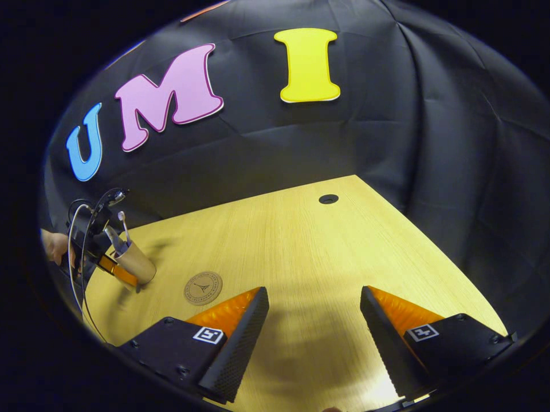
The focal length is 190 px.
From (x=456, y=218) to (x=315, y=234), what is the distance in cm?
48.4

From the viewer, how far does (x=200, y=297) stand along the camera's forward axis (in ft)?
0.930

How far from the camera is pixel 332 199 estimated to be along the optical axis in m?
0.477

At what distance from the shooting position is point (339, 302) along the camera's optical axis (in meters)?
0.210

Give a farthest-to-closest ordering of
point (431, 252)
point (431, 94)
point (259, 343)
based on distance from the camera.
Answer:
point (431, 94) → point (431, 252) → point (259, 343)

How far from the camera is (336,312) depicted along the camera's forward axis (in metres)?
0.196

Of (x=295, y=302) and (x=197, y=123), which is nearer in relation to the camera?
(x=295, y=302)

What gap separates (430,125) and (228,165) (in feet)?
2.096

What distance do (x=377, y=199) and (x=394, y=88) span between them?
42.3 centimetres

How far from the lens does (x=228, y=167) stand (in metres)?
0.548

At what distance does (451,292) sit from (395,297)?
6.48 inches

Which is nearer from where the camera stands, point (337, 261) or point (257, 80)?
point (337, 261)

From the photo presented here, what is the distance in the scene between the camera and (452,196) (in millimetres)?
364

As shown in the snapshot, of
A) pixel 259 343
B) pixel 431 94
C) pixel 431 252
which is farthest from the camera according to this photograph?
pixel 431 94

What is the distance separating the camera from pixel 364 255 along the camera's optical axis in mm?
274

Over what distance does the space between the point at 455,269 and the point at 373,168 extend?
47.6cm

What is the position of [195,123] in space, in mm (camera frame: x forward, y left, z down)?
(442, 239, -262)

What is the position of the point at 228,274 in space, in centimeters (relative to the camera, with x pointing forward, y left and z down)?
(32.7, 9.4, 14.8)

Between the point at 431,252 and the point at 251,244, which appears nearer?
the point at 431,252

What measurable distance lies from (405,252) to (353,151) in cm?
40.8

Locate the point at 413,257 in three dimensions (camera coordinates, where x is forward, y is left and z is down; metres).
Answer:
(0.226, -0.220, 0.097)

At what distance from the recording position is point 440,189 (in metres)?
0.394

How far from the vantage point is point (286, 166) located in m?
0.559
